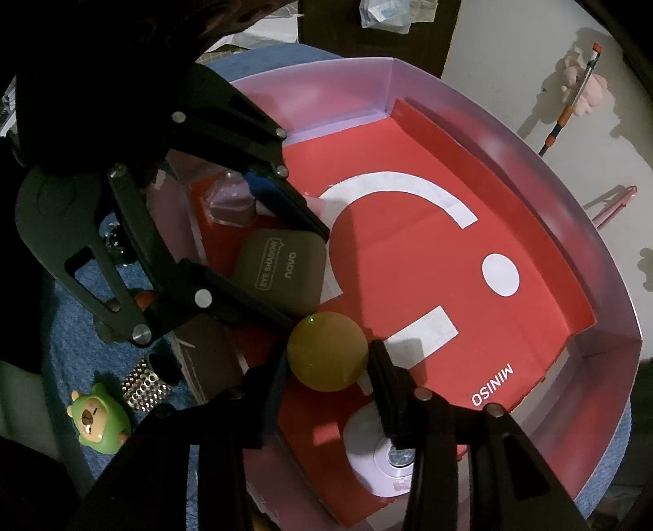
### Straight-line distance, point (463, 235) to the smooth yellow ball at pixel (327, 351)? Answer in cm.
Approx. 12.4 centimeters.

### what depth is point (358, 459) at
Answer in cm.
Approx. 8.8 centimeters.

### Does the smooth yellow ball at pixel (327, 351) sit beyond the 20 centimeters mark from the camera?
No.

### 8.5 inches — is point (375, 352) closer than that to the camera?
Yes.

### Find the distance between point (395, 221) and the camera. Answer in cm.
Approx. 16.0 centimeters.

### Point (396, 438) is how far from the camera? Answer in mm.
Approx. 64 millimeters.

